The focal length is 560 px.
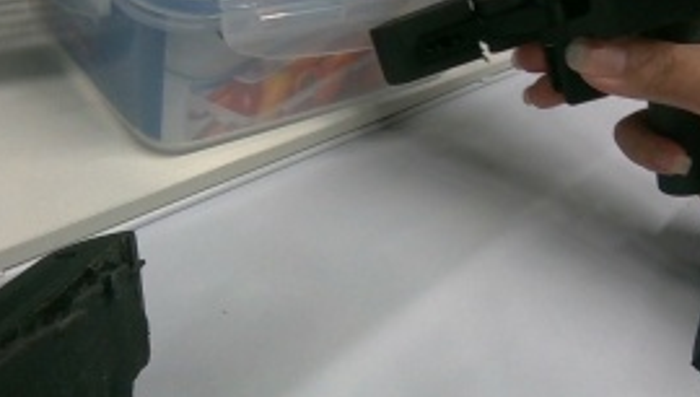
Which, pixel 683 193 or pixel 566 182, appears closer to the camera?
pixel 683 193

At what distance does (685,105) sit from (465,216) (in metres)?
0.10

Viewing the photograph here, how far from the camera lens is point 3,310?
6.3 cm

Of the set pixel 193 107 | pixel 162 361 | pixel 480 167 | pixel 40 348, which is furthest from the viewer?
pixel 480 167

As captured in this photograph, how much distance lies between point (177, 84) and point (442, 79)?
0.544ft

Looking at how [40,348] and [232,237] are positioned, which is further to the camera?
[232,237]

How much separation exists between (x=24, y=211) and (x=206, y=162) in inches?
2.56

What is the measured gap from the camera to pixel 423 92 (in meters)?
0.31

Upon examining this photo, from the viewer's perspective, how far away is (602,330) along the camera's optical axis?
231mm

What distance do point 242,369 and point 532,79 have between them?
292mm

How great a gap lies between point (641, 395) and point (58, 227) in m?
0.22

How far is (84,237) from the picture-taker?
0.634 feet

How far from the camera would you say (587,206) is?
0.962 ft

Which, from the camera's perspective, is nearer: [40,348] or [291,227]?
[40,348]

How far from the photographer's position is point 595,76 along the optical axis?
0.668 ft

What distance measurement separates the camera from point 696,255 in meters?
0.29

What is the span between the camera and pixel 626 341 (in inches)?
9.04

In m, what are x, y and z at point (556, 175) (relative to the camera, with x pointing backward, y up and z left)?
(-0.307, 0.013, -0.113)

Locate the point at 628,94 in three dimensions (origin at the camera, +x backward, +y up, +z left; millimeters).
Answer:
(-206, 38, -102)

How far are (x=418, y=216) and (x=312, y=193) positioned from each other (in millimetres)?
49

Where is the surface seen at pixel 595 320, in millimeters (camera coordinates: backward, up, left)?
(-234, -52, -105)

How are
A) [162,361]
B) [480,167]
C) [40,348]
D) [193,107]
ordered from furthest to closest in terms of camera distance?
1. [480,167]
2. [193,107]
3. [162,361]
4. [40,348]

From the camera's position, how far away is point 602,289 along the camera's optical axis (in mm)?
250
